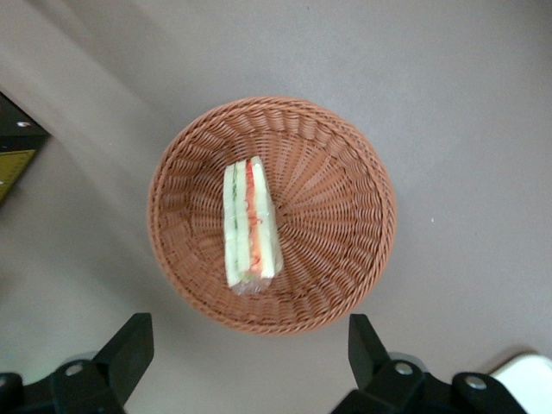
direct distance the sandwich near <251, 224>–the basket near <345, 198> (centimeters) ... 13.7
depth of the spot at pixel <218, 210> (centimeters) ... 43.3
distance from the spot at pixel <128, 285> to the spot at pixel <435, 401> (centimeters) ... 47.1
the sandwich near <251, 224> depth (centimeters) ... 35.3
